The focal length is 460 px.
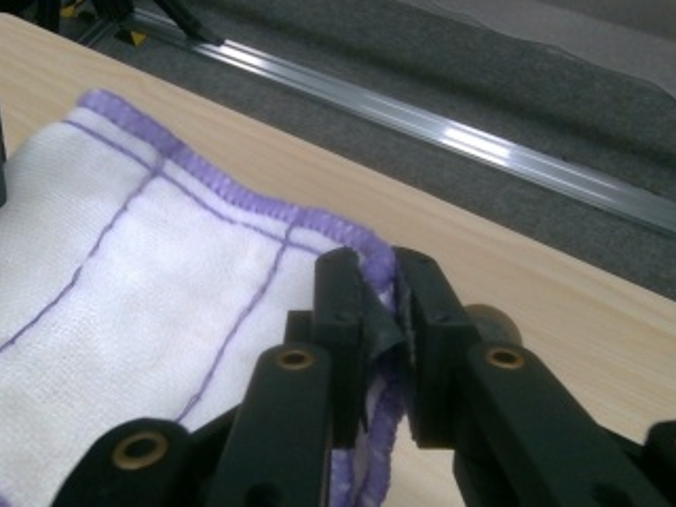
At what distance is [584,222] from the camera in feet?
3.423

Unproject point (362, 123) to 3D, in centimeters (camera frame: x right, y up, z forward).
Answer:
(6.2, 33.3, 118.1)

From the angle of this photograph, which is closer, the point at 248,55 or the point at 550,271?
the point at 550,271

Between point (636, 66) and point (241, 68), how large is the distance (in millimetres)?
1076

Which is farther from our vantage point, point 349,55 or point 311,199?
point 349,55

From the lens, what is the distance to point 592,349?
0.938 ft

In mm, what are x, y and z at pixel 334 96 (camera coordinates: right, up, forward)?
(-9, 409, 1192)

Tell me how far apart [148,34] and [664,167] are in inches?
56.45

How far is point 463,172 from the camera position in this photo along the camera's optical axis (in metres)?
1.110

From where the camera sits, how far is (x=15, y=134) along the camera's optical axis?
14.75 inches

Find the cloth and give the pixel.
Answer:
[94,317]

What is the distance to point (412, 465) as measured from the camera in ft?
0.847

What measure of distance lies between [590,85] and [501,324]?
46.83 inches

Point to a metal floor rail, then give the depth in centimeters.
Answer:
(516, 148), 111.2 centimeters

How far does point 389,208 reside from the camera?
0.335 meters

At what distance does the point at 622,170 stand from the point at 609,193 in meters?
0.097

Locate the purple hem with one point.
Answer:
(366,250)

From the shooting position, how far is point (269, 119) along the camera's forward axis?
1.195 m

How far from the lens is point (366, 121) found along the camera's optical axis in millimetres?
1181

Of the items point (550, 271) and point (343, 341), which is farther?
point (550, 271)
